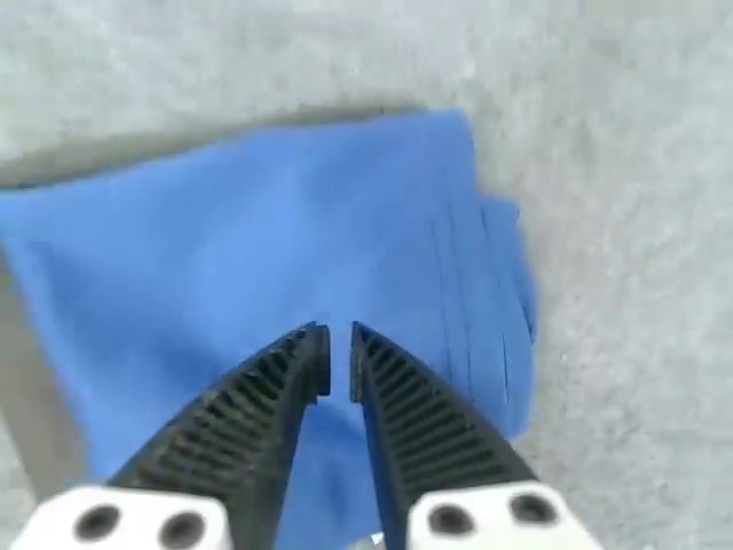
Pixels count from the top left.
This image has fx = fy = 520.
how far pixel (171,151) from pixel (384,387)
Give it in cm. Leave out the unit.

13.5

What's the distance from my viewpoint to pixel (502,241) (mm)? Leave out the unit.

203

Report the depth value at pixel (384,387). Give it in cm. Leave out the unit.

10.9

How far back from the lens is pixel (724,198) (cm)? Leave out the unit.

23.8

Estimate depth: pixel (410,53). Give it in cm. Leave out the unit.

21.0

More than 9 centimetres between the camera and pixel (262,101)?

yes

